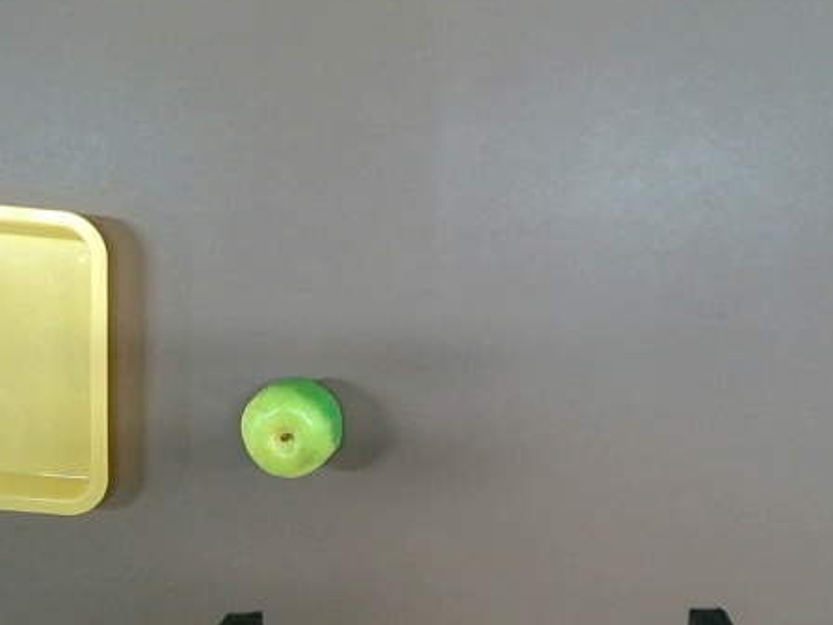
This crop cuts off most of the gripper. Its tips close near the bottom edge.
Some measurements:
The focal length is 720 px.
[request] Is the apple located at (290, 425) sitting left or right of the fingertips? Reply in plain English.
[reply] To line up with the apple located at (290, 425), the gripper must shift left.
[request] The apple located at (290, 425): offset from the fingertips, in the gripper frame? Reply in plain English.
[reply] The fingertips will meet the apple located at (290, 425) after a gripper-frame move of 6.8 in to the left, 1.5 in down and 16.2 in forward.
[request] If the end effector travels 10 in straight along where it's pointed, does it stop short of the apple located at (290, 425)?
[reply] Yes.
